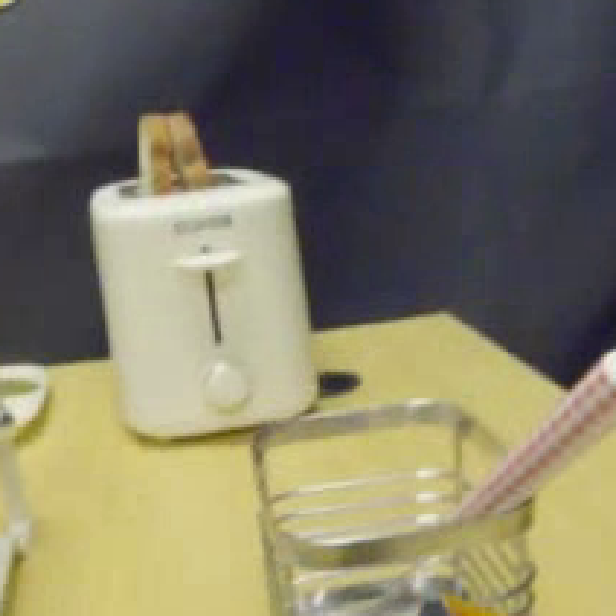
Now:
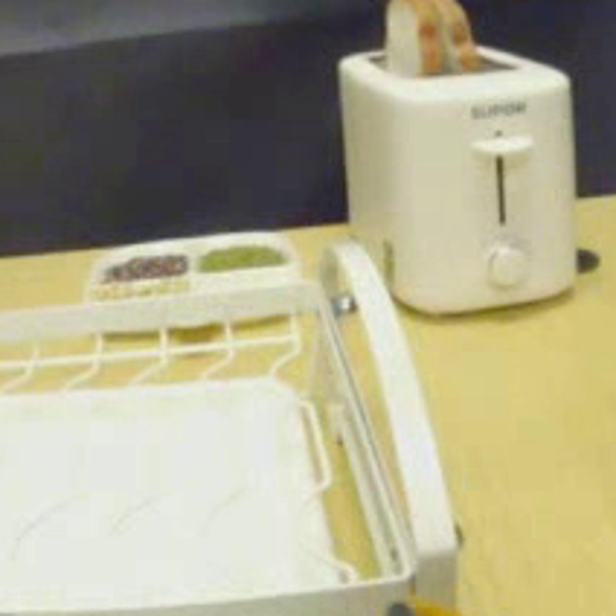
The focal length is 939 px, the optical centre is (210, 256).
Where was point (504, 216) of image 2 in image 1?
[220, 334]
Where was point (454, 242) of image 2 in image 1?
[173, 364]
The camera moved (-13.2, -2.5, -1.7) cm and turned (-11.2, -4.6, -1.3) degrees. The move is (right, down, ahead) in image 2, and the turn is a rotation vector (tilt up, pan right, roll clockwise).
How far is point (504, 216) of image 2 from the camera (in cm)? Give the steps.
Same point in image 1: (220, 334)
Lens distortion: too large to triangulate
Estimated depth ≈ 55.7 cm
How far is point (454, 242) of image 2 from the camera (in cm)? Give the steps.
Same point in image 1: (173, 364)
Lens distortion: too large to triangulate
Estimated depth ≈ 57.3 cm
